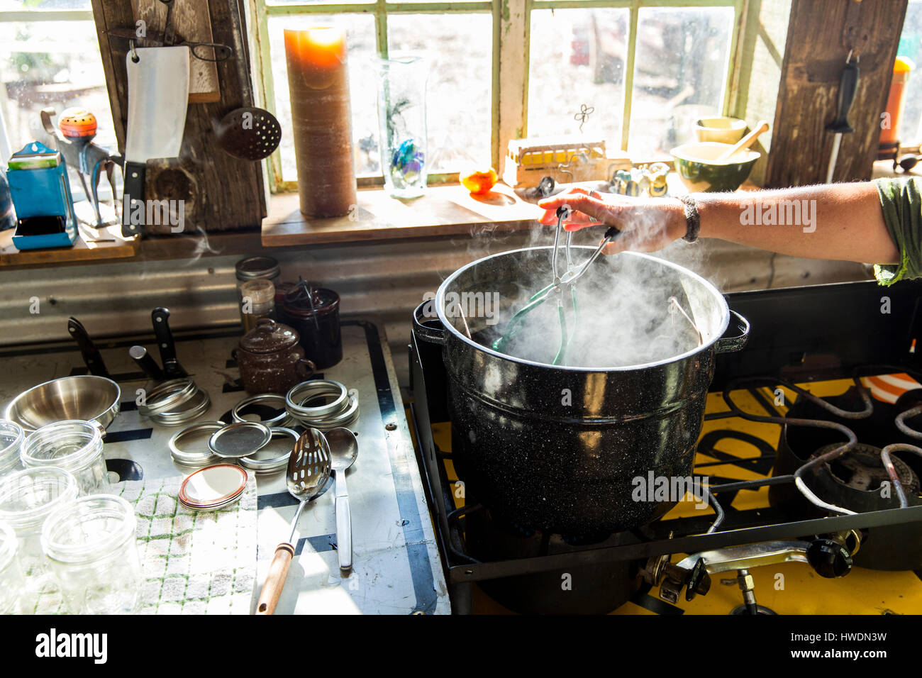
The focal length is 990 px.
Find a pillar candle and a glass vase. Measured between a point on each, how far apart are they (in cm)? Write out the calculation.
Pillar candle: at (322, 120), depth ≈ 143.4 cm
Glass vase: at (402, 123), depth ≈ 155.0 cm
Difference across the image ≈ 11.1 cm
Depth difference = 155.0 - 143.4 = 11.6 cm
Straight-line distance = √(difference across the image² + depth difference²) = √(11.1² + 11.6²) = 16.1 cm
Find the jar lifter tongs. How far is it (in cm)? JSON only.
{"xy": [557, 288], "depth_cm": 121.3}
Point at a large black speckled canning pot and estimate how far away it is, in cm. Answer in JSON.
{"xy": [580, 427], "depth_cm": 104.8}
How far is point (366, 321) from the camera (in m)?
1.619
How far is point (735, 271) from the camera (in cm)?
171.1
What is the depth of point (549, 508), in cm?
110.9
